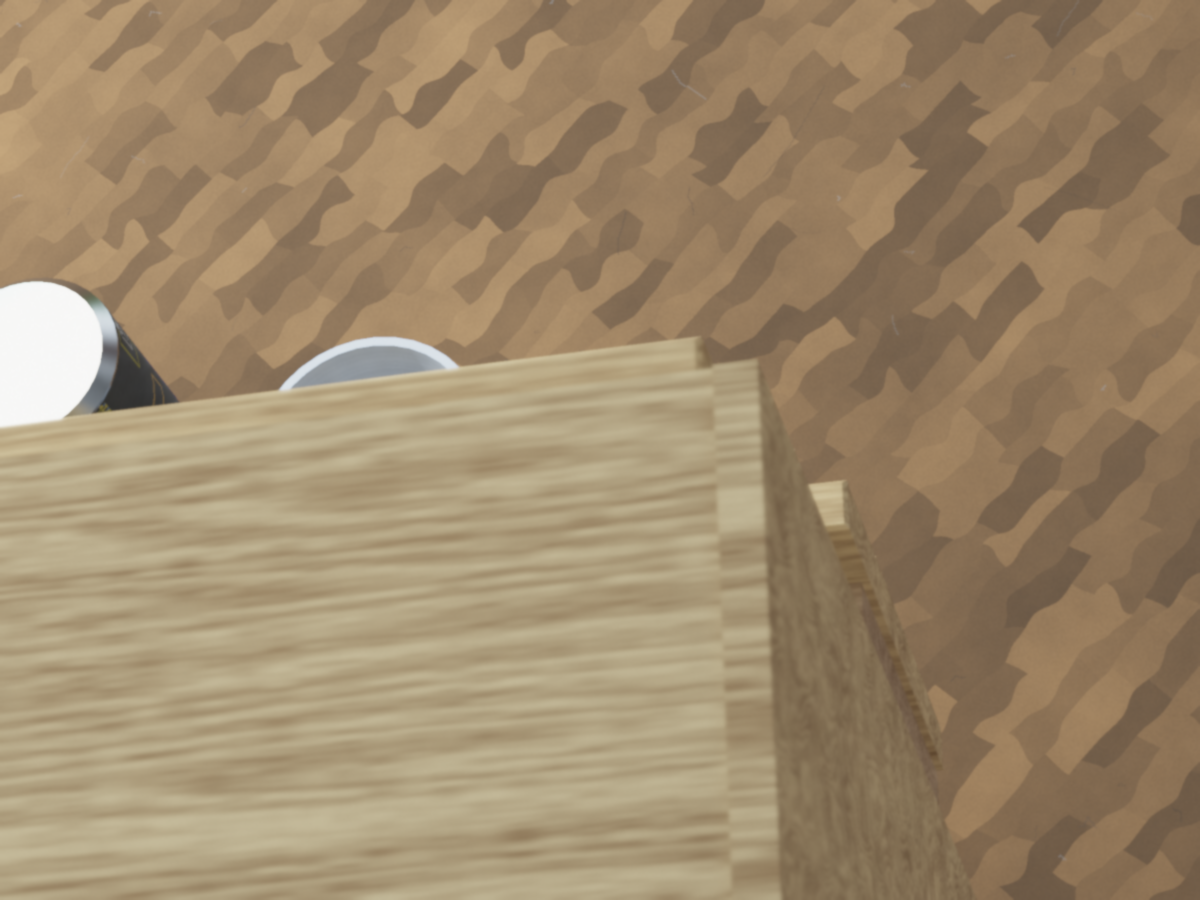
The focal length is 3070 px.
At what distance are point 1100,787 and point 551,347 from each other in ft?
0.85

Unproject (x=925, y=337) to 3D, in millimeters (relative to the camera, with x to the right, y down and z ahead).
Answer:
(114, -39, 1074)

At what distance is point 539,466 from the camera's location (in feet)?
1.64

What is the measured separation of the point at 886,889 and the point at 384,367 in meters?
0.48

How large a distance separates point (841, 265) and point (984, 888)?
0.779 feet

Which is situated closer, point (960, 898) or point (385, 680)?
point (385, 680)

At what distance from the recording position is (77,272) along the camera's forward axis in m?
1.17

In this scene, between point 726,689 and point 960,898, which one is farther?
point 960,898

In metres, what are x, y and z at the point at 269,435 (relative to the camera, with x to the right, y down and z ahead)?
(-0.055, -0.002, 0.514)

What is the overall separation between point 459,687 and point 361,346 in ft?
1.79

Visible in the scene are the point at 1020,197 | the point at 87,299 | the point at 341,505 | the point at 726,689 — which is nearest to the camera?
the point at 726,689

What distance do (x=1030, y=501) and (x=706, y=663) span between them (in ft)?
1.89

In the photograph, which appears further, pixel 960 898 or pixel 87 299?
pixel 87 299

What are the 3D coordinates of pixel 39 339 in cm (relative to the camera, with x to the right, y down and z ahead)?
(-18.5, -3.6, 101.1)

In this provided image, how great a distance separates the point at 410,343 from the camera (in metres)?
1.02

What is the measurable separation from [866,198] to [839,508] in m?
0.44

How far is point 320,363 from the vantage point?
1.02m

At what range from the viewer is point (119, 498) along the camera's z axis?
51.5 cm

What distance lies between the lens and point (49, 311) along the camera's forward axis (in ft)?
3.33

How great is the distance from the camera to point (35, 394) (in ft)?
3.29

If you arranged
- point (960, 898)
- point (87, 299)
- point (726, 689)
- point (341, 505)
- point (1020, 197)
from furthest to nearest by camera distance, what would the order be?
point (1020, 197) > point (87, 299) > point (960, 898) > point (341, 505) > point (726, 689)

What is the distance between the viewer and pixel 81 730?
497 mm

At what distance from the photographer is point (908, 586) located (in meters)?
1.03
